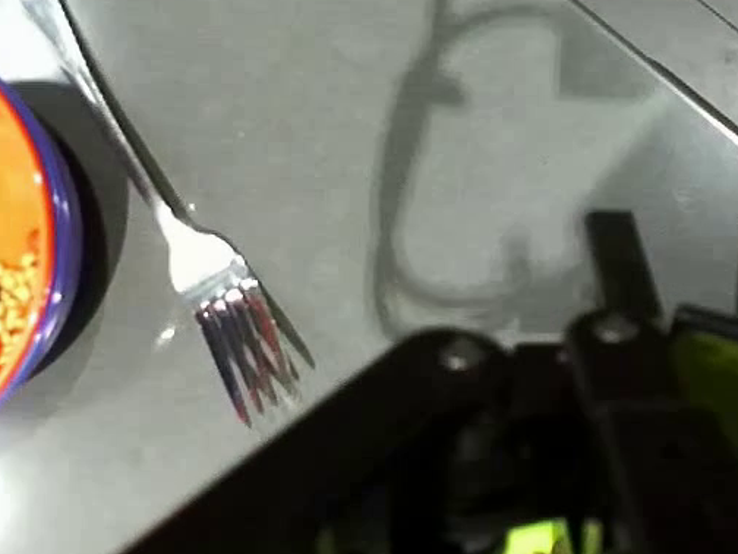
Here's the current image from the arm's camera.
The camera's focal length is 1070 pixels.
Give a pixel on the fork, and its distance along the optical axis in metres. -> (202, 260), 0.381 meters
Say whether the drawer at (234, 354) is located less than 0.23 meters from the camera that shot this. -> No drawer in view
